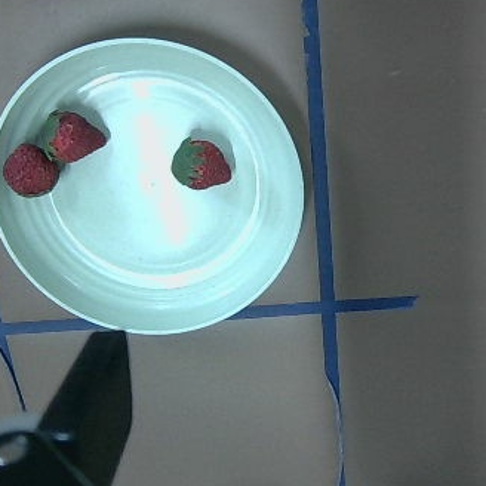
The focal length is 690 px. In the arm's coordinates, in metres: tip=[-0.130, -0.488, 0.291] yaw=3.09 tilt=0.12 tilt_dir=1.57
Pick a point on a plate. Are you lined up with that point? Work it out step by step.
Plate: pixel (131, 249)
Spot straight below the gripper: (310, 89)
Gap right in the image ≈ -0.121 m
Gap up in the image ≈ -0.105 m
Image right, in the arm's axes = (cos(yaw), sin(yaw)) = (cos(3.09), sin(3.09)) = (-0.999, 0.052)
Image up, in the arm's axes = (-sin(yaw), cos(yaw)) = (-0.052, -0.999)
Move = gap right · image right + gap up · image up = -0.121 · (-0.999, 0.052) + (-0.105) · (-0.052, -0.999) = (0.126, 0.099) m
Goal = tip + move = (-0.130, -0.488) + (0.126, 0.099) = (-0.004, -0.389) m
Length of the move = √(0.126² + 0.099²) = 0.160 m
Lined up (within 0.02 m)? 0.160 ≥ 0.02, so no
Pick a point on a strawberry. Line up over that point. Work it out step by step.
Strawberry: pixel (200, 165)
Spot straight below the gripper: (310, 89)
Gap right in the image ≈ -0.066 m
Gap up in the image ≈ -0.037 m
Image right, in the arm's axes = (cos(yaw), sin(yaw)) = (cos(3.09), sin(3.09)) = (-0.999, 0.052)
Image up, in the arm's axes = (-sin(yaw), cos(yaw)) = (-0.052, -0.999)
Move = gap right · image right + gap up · image up = -0.066 · (-0.999, 0.052) + (-0.037) · (-0.052, -0.999) = (0.068, 0.034) m
Goal = tip + move = (-0.130, -0.488) + (0.068, 0.034) = (-0.062, -0.454) m
Length of the move = √(0.068² + 0.034²) = 0.076 m
Lined up before the move (within 0.02 m)? 0.076 ≥ 0.02, so no
